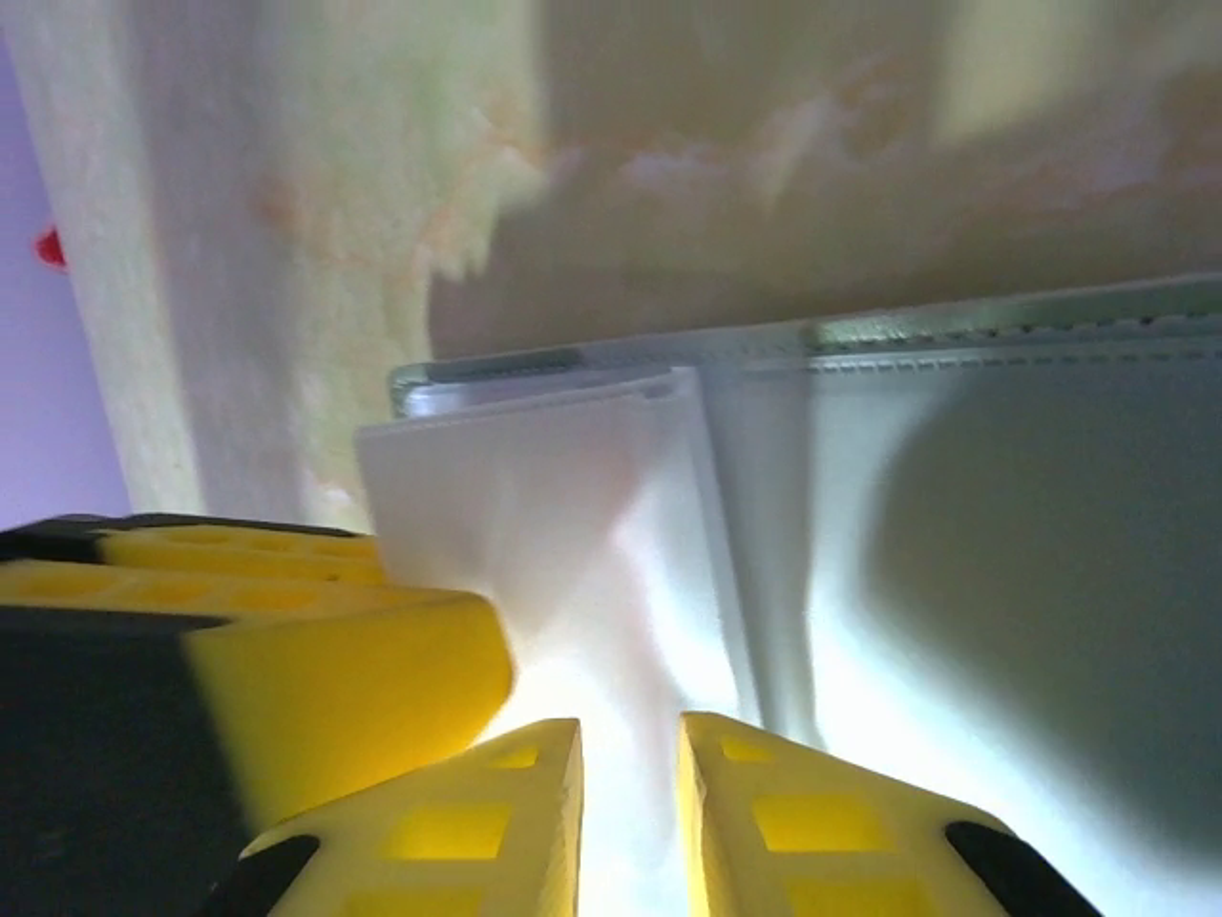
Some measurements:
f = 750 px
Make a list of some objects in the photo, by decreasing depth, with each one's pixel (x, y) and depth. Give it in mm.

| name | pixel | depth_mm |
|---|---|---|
| red object | [48, 245] | 537 |
| white plastic packet | [590, 518] | 102 |

